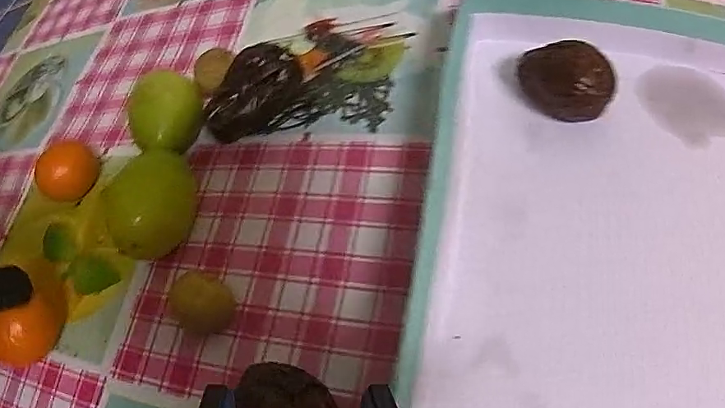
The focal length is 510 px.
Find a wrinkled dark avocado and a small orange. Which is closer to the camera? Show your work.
Wrinkled dark avocado: pixel (264, 77), depth: about 20.9 cm
Small orange: pixel (68, 166), depth: about 23.2 cm
Comparison: 20.9 < 23.2
Answer: wrinkled dark avocado
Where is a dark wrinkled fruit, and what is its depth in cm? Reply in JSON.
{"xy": [565, 77], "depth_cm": 15.8}
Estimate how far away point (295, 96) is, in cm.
22.1
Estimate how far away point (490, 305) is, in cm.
16.0
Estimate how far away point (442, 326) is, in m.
0.162
